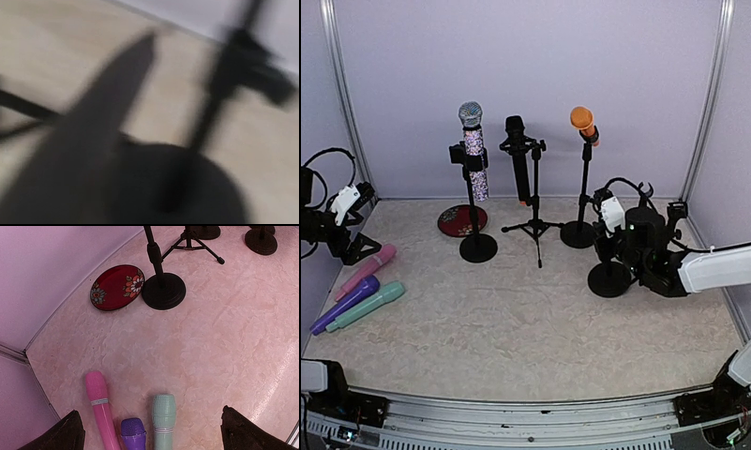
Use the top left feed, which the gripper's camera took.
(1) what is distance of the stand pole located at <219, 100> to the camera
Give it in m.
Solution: Roughly 0.244 m.
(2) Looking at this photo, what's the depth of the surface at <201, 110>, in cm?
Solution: Roughly 25.7 cm.
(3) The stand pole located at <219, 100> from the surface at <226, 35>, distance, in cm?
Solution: Roughly 3.1 cm.
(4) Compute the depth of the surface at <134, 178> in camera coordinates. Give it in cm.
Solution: Roughly 33.0 cm.
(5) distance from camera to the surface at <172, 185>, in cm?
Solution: Roughly 30.1 cm.
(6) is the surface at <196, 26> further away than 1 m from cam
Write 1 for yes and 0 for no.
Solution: 0
